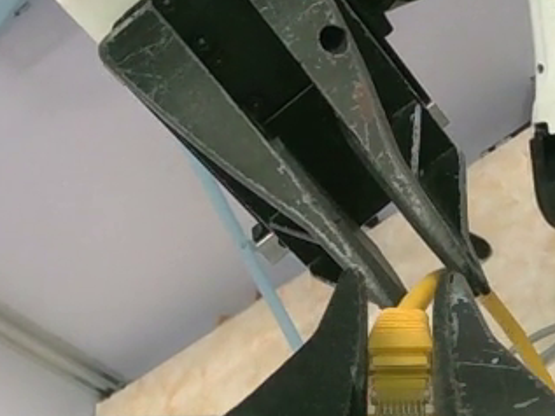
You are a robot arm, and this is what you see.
camera-to-point column 81, row 203 distance	94.3cm
camera-to-point column 104, row 322 distance	107.2cm
camera-to-point column 461, row 224 distance	21.7cm
camera-to-point column 351, row 83 distance	20.8cm
camera-to-point column 289, row 154 distance	21.4cm
camera-to-point column 422, row 105 distance	24.8cm
point column 2, row 266 depth (from camera)	100.8cm
